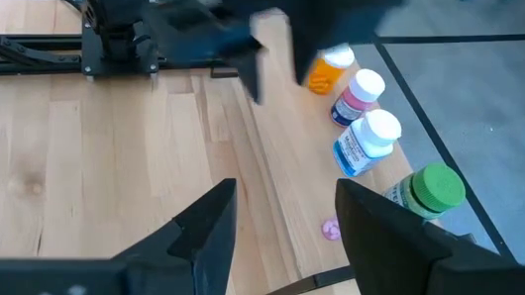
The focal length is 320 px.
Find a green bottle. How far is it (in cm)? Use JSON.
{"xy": [428, 192], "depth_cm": 29.4}
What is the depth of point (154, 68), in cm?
56.9
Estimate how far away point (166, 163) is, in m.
0.51
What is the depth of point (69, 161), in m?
0.48
